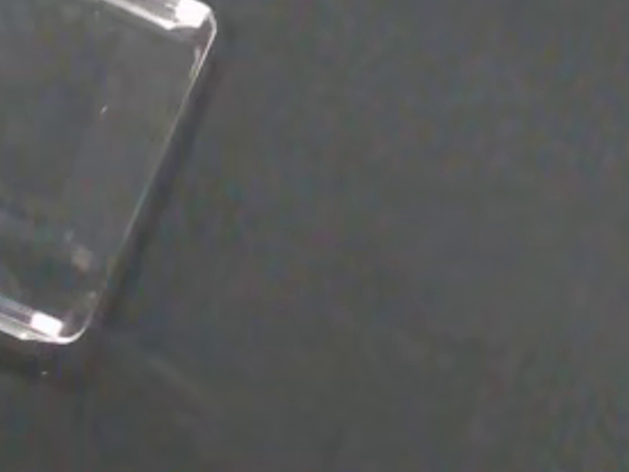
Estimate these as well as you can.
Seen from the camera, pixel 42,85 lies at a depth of 34.5 centimeters.
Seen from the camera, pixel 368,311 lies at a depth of 35.2 centimeters.
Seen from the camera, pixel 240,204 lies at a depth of 35.1 centimeters.
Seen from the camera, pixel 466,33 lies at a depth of 38.7 centimeters.
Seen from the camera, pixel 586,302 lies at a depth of 37.0 centimeters.
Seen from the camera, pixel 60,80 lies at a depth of 34.7 centimeters.
